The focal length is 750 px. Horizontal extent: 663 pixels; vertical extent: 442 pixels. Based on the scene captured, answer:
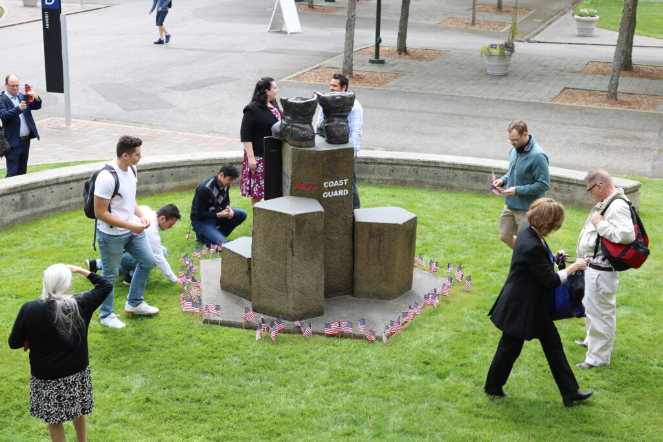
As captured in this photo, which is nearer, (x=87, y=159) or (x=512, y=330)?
(x=512, y=330)

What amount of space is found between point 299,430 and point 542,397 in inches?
79.5

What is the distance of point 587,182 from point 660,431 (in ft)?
6.57

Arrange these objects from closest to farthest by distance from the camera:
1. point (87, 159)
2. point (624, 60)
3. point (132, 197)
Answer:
point (132, 197) → point (87, 159) → point (624, 60)

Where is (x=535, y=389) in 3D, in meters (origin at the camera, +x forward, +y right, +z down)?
(6.19, 1.68, 1.39)

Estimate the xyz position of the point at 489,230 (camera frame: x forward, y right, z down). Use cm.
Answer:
(991, 208, 12)

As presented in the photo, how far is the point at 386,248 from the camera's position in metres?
7.58

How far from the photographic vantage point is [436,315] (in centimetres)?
753

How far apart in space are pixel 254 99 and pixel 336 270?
2.61 metres

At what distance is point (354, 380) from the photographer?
20.6 ft

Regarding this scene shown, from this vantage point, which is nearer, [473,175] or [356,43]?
[473,175]

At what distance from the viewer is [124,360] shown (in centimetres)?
650

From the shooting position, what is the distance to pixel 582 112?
17.7m

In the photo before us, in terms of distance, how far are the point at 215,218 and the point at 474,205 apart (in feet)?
12.9

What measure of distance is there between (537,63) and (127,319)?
1908cm

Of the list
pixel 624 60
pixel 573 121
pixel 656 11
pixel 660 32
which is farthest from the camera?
pixel 656 11

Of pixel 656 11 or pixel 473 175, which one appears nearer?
pixel 473 175

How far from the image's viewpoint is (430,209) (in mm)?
10633

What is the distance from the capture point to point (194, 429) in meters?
5.54

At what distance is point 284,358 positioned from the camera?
21.7 ft

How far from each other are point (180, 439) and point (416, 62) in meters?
19.2

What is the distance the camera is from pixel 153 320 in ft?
23.8

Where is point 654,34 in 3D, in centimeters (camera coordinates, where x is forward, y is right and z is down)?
(2984, 1283, -741)
